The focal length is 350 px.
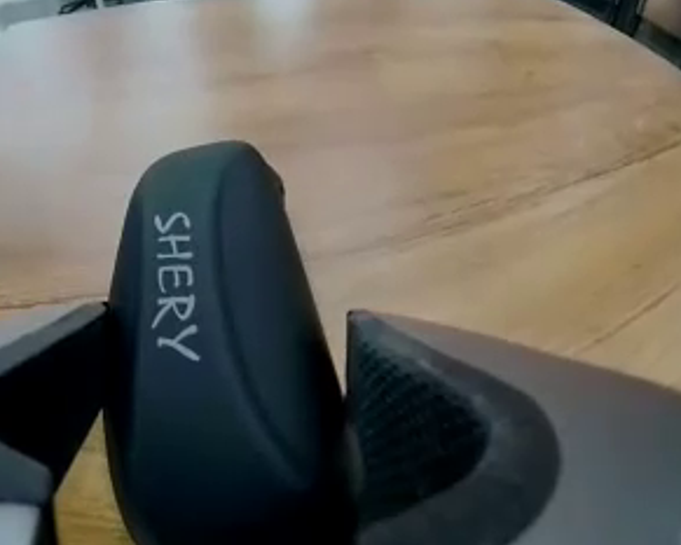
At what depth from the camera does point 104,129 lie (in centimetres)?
19.0

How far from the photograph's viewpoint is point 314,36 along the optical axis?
303 mm

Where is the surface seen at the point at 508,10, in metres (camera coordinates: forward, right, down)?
(0.428, 0.276, -0.349)

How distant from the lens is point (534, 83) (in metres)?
0.293

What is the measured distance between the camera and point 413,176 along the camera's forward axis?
0.202 meters

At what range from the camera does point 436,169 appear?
0.208 metres

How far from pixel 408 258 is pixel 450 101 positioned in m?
0.156

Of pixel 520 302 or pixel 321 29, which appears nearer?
pixel 520 302

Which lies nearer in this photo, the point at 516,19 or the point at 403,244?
the point at 403,244

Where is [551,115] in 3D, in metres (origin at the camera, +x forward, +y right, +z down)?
(0.263, 0.176, -0.109)

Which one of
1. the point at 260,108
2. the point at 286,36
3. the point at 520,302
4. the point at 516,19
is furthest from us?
the point at 516,19

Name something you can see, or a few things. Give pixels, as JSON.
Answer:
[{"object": "case", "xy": [209, 349]}]

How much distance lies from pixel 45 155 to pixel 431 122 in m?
0.267

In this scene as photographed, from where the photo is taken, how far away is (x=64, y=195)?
0.156 metres

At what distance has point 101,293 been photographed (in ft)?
0.447

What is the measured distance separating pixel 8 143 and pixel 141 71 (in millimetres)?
132

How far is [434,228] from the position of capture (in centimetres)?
18.4

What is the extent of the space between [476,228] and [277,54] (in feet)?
0.738
